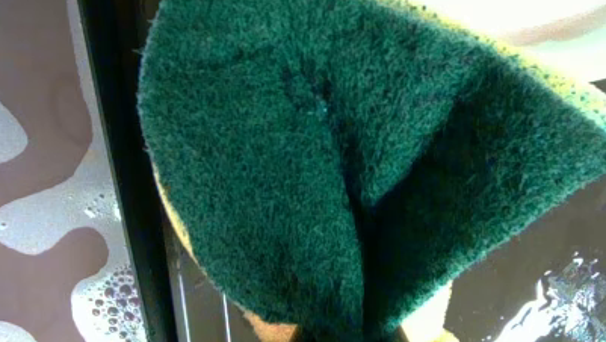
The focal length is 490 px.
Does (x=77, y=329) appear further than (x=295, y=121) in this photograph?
Yes

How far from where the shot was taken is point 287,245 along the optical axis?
0.278 feet

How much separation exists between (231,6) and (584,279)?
170 millimetres

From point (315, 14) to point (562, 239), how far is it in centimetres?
14.3

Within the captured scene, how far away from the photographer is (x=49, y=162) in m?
0.158

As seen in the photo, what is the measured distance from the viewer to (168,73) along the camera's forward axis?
0.087 meters

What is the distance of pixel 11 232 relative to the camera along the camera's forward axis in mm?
164

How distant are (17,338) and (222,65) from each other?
5.58 inches

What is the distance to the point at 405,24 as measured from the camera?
0.254 ft

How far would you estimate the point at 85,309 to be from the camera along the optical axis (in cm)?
17.3

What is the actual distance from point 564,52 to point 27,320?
197 mm

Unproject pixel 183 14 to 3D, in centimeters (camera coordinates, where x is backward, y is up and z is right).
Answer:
(-8.5, 2.7, -2.0)

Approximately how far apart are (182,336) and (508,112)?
0.463 feet

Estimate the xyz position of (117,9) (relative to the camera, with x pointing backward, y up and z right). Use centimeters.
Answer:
(-14.3, 4.6, -5.2)

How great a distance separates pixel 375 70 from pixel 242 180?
0.097ft

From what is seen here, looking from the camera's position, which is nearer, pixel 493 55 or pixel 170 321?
pixel 493 55

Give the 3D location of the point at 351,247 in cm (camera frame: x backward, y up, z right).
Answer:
(-8.4, -1.3, 0.8)

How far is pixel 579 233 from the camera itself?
174 millimetres

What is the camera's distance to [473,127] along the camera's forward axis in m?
0.078

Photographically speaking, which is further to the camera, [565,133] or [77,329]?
[77,329]

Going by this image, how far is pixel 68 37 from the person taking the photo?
146mm
